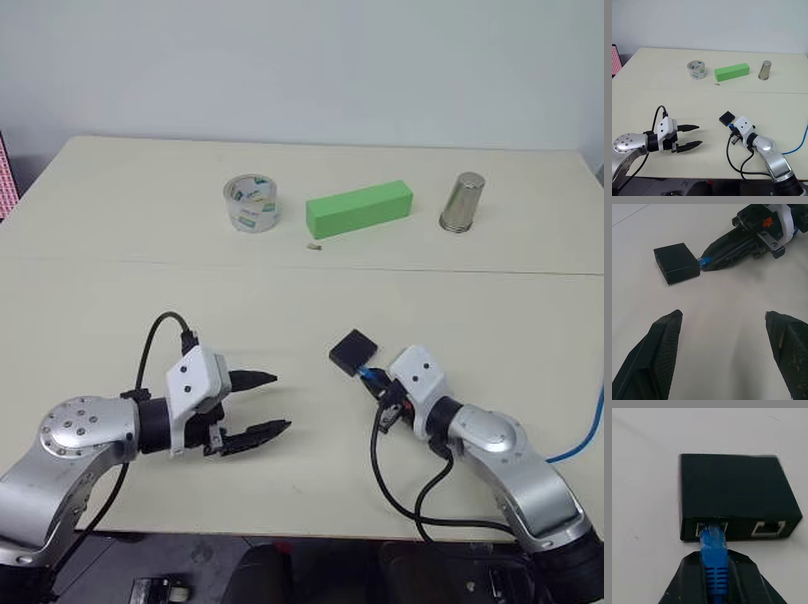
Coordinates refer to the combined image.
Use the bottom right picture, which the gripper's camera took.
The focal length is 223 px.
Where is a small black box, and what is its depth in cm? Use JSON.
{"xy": [735, 493], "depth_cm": 10.9}
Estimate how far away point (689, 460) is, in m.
0.121
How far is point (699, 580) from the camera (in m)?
0.071
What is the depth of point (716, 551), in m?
0.088
